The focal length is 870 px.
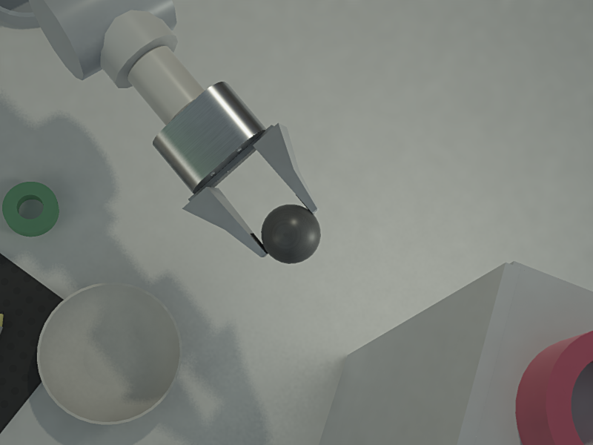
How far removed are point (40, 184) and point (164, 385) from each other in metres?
0.298

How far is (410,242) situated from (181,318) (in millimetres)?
323

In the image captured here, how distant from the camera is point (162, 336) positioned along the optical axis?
105.4cm

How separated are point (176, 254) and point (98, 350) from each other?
154mm

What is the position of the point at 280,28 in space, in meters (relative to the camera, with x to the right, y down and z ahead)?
(-0.023, -0.275, 1.227)

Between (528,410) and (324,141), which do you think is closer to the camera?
(528,410)

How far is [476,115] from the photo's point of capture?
4.077 feet

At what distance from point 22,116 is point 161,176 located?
196mm

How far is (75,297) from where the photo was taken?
102.8 cm

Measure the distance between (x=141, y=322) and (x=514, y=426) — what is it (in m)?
0.578

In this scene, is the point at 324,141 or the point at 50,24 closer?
the point at 50,24

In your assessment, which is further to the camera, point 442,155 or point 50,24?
point 442,155

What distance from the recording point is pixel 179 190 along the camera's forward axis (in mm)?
1134

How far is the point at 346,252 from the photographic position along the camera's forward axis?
1151 mm

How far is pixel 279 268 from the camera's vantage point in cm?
112.8

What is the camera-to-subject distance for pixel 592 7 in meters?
1.331

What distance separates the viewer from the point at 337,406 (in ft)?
3.440

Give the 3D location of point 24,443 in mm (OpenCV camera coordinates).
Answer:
(-319, 260, 1016)

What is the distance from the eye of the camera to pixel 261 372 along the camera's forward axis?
108.7 cm

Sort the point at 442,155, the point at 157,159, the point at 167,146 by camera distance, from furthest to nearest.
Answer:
the point at 442,155 > the point at 157,159 > the point at 167,146

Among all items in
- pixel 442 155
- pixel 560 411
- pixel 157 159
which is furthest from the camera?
pixel 442 155

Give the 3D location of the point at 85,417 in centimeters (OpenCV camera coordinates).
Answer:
(-24.1, 22.3, 99.0)

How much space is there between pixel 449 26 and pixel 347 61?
0.171m
